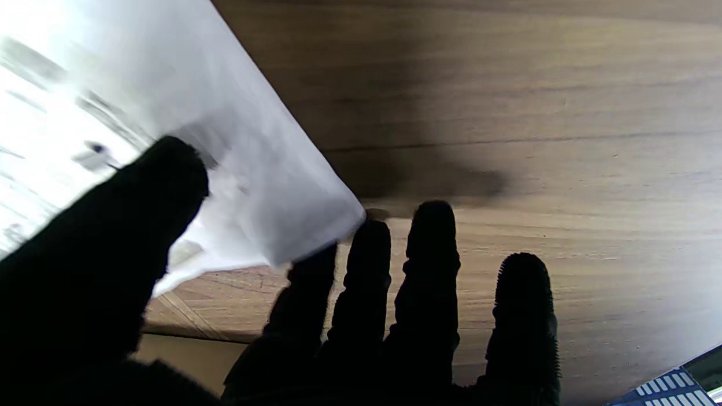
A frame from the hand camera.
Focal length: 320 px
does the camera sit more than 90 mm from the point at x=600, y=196 yes
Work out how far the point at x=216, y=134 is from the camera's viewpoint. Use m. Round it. 0.11 m
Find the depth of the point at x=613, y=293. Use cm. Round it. 23 cm
